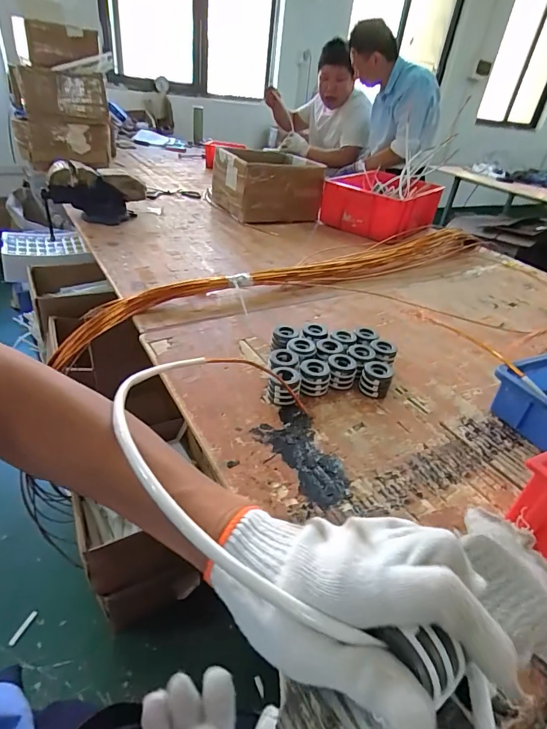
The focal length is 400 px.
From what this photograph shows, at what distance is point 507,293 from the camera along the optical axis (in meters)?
1.118

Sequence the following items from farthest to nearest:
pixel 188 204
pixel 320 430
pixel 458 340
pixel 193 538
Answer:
pixel 188 204
pixel 458 340
pixel 320 430
pixel 193 538

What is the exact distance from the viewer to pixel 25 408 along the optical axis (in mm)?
289

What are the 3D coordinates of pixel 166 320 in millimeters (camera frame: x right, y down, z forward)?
(-215, -89, 811)

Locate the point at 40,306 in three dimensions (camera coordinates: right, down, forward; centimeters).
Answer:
(-73.2, -18.4, 127.1)

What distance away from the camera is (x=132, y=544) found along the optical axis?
87.5 centimetres

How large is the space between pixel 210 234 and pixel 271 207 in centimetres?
29.7

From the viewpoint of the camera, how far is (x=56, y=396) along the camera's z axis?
0.291 meters

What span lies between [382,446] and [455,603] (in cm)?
37.8

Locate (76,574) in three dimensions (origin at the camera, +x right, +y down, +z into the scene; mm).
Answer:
(-569, 605, 1161)

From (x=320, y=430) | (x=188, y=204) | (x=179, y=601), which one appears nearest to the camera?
(x=320, y=430)

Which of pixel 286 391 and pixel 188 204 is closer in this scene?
pixel 286 391

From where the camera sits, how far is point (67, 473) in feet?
0.953

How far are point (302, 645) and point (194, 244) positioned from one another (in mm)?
1166

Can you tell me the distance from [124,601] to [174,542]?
3.386 ft

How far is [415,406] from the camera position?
2.161 feet

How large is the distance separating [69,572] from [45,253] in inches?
55.68

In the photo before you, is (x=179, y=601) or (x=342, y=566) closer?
(x=342, y=566)

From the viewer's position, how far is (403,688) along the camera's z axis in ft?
0.621

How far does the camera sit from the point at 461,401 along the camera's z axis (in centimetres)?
68.5

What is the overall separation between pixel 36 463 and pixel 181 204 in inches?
59.74

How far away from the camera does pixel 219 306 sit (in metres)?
0.894

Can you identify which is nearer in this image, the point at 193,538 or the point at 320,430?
the point at 193,538
